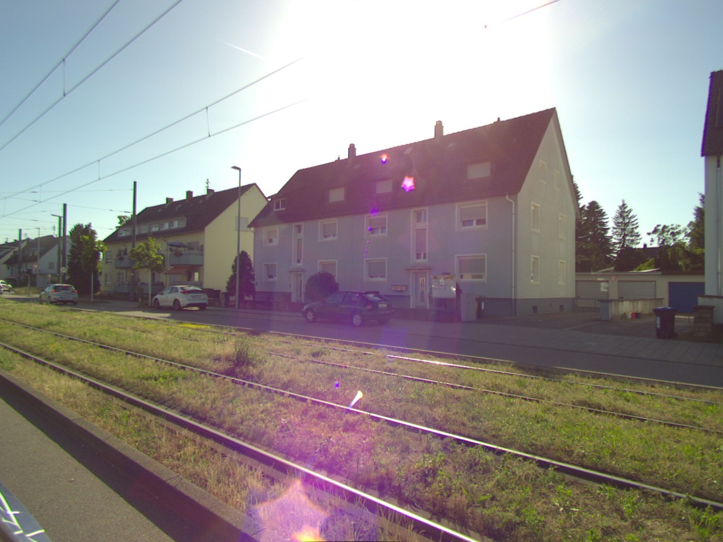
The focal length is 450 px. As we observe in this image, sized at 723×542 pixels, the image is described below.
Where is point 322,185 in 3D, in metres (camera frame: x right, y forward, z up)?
(-3.14, 35.98, 6.67)

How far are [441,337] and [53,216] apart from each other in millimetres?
49978

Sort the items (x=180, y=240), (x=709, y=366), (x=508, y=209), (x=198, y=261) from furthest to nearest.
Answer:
1. (x=180, y=240)
2. (x=198, y=261)
3. (x=508, y=209)
4. (x=709, y=366)

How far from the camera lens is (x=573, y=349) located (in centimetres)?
1180

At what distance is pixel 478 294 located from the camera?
942 inches

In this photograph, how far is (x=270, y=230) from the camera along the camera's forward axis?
119ft

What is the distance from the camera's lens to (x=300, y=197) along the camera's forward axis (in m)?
36.2

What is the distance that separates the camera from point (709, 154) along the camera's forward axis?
17446 mm

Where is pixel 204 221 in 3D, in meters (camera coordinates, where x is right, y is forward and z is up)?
(-15.48, 44.24, 4.79)

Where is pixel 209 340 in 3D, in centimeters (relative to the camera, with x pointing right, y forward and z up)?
(-386, 1141, -171)

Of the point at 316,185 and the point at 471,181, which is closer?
the point at 471,181

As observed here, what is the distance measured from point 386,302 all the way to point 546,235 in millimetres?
13393

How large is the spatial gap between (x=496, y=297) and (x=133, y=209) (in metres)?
30.8

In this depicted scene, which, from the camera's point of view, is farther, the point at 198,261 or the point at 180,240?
the point at 180,240

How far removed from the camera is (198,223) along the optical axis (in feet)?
146

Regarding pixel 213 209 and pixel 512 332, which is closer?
pixel 512 332

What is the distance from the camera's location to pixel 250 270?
3365 centimetres

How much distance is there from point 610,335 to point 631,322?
19.5 ft

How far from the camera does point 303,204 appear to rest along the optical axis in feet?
115

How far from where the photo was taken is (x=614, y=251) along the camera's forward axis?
80.3m

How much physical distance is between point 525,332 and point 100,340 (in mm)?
12559

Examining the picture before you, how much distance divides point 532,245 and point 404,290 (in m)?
7.51

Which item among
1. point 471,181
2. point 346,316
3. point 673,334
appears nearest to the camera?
point 673,334
